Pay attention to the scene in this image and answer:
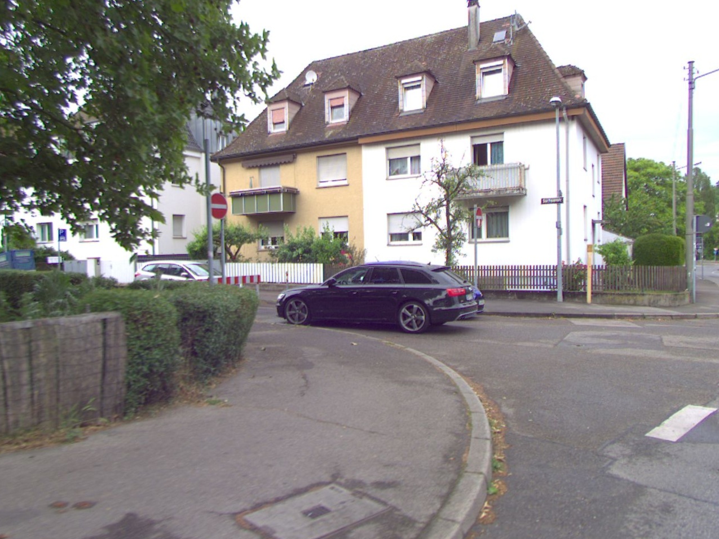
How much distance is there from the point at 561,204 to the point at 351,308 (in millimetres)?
12540

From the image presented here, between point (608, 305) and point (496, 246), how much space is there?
260 inches

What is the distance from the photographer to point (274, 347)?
869cm

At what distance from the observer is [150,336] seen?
186 inches

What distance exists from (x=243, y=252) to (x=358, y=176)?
7.67 meters

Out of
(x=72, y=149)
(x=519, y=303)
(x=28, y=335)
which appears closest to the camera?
(x=28, y=335)

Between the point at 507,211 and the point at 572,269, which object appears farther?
the point at 507,211

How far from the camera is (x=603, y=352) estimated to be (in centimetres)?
955

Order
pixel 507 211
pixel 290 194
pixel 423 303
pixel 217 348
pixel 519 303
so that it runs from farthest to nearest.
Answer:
pixel 290 194 → pixel 507 211 → pixel 519 303 → pixel 423 303 → pixel 217 348

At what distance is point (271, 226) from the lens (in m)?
28.5

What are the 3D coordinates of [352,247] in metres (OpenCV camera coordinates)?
(-0.36, -0.92, 24.29)

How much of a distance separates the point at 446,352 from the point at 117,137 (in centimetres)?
608

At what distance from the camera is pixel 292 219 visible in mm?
27669

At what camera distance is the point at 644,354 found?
9343 millimetres

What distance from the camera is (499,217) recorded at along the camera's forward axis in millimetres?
23487

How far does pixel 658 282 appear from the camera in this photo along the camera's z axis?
17.9m

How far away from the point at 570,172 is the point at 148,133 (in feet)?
59.6

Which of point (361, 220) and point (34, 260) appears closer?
point (361, 220)

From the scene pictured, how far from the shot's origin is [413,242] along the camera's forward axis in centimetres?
2473

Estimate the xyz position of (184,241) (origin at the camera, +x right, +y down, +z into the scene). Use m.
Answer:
(-10.82, -1.68, 33.76)

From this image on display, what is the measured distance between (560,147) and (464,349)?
1462 centimetres

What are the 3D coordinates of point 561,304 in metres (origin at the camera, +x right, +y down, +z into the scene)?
(5.95, 0.99, 17.16)

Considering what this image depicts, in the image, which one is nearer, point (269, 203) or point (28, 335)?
point (28, 335)
